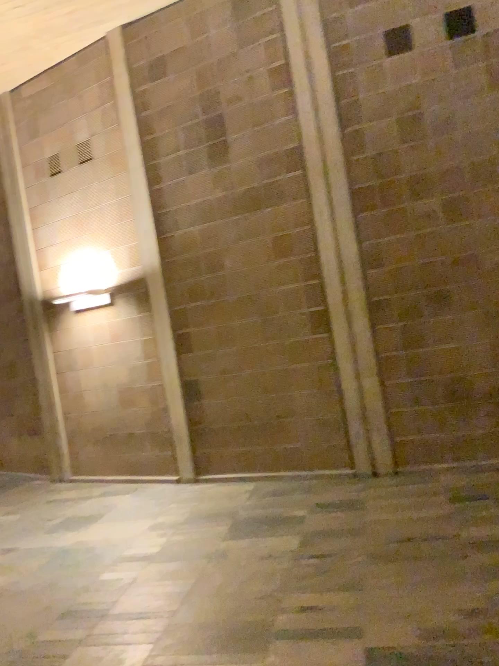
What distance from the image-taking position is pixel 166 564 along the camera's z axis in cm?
373

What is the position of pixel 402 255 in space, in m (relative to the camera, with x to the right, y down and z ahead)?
(1.35, -0.62, 4.83)

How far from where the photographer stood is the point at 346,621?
2693 millimetres

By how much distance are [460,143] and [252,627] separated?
3990 millimetres

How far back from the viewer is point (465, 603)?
2695mm

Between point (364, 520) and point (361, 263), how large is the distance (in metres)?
2.19

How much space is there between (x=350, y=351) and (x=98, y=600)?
2.84m

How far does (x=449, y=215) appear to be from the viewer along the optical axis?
4.71 m

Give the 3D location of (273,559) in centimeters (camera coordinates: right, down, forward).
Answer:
(16, 150, 355)

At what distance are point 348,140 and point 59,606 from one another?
425 cm

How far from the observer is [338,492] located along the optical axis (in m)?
4.69

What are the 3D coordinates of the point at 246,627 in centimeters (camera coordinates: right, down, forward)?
(-1, 152, 279)

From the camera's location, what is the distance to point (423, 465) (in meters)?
4.86

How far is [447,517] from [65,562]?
2.75m

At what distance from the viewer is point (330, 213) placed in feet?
16.3

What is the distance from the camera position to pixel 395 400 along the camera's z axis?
4.92m

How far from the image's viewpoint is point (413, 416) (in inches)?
192

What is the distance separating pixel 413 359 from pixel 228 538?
7.20 ft
